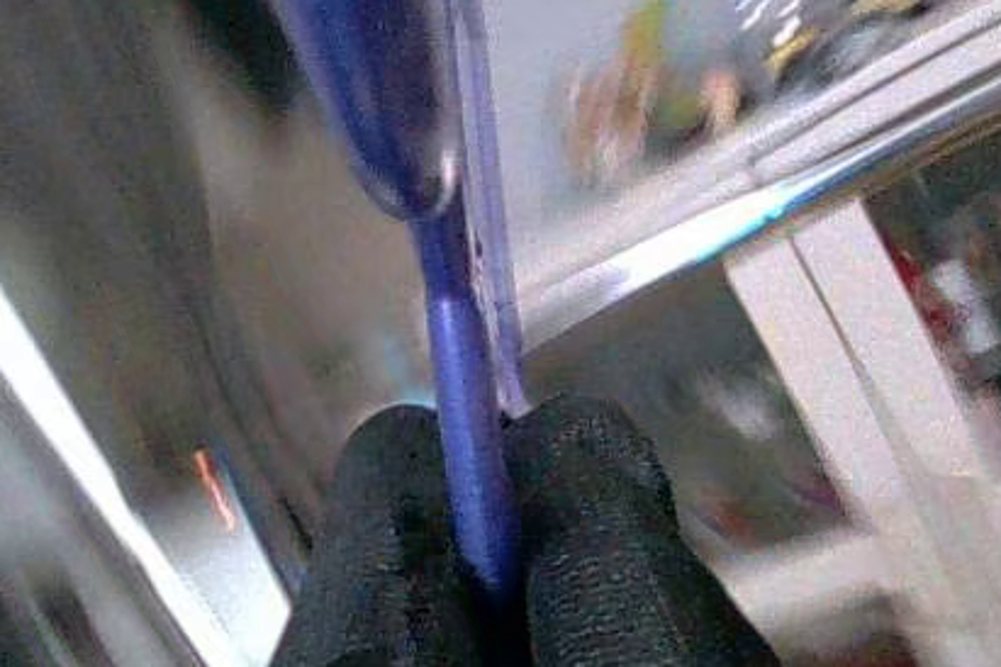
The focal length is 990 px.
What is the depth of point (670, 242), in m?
0.87
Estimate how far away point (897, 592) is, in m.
0.92
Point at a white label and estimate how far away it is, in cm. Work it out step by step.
Position in the image: (972, 324)
Edges: (939, 263), (986, 348)
Size in the image = √((986 - 939)² + (348 - 263)²) = 97 px
Real size ≈ 8.5 cm
Depth = focal length × real size / size in the image = 990 × 8.5 / 97 = 86.8 cm
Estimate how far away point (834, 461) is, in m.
0.89
